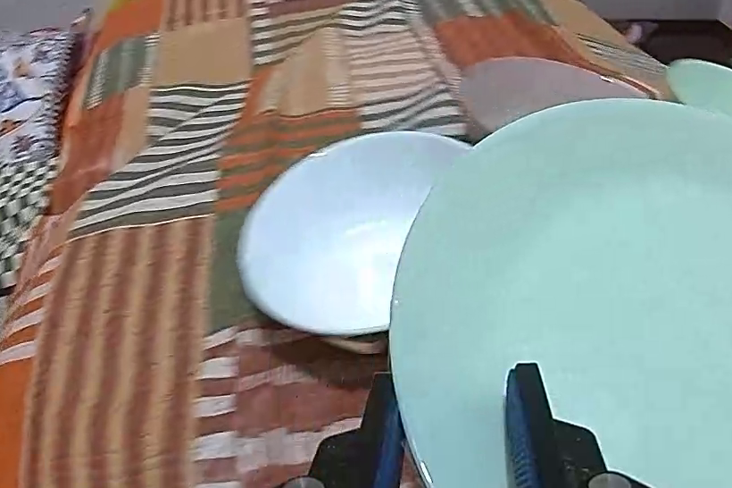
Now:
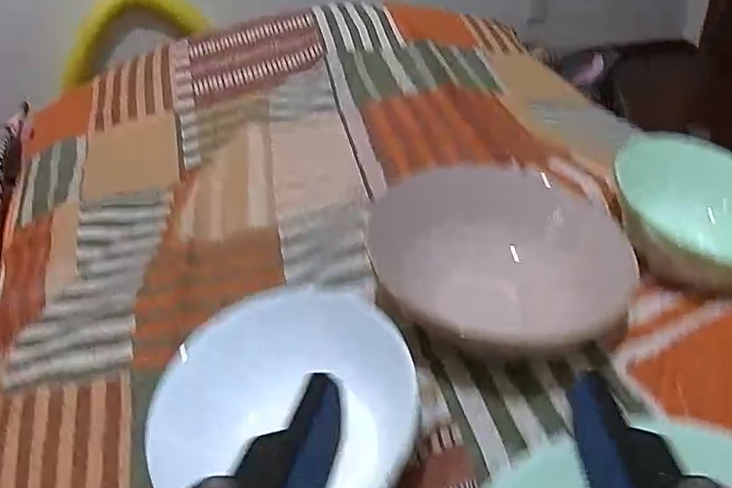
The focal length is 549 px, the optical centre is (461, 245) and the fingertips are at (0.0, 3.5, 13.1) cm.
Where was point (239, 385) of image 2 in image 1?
[333, 209]
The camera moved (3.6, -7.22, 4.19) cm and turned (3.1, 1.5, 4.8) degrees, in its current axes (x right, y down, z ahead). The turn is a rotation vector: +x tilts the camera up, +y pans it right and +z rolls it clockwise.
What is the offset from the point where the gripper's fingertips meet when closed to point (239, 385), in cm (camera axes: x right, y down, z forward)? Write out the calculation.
Match in image 1: (333, 209)
Lens distortion: too large to triangulate
Estimated depth ≈ 27.5 cm
Right of the camera ≈ -12.1 cm
Down from the camera ≈ 7.6 cm
Offset = (right, down, depth) - fingertips = (-12.1, 7.6, 27.5) - (0.0, 3.5, 13.1) = (-12.1, 4.1, 14.4) cm
Would the fingertips close on that exact spot? no
